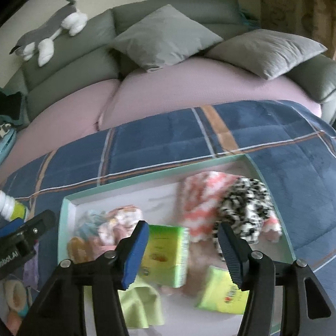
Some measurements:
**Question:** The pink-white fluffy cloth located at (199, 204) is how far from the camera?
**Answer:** 17.3 centimeters

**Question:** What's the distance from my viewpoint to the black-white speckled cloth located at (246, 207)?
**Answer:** 13.4 centimeters

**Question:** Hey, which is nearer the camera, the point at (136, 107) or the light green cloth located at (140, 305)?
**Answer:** the light green cloth located at (140, 305)

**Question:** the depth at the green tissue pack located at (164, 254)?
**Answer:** 13.8 centimeters

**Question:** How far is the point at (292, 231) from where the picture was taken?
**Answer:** 14.4 centimeters

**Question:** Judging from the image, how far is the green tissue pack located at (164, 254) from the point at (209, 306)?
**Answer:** 7.1 centimeters

